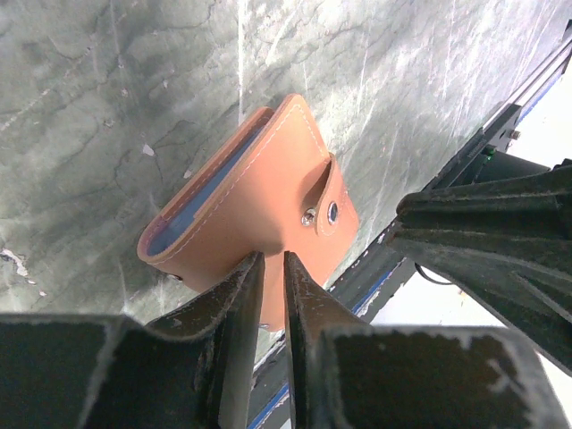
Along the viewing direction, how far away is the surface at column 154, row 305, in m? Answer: The depth is 0.140 m.
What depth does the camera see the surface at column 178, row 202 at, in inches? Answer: 4.8 in, roughly.
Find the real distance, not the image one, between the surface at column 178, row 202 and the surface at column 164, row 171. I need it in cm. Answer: Roughly 1.2 cm in a straight line.
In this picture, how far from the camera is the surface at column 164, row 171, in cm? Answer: Depth: 11.7 cm.
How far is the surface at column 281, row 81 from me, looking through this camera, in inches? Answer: Approximately 5.4 in.
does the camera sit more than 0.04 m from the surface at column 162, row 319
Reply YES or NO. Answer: YES
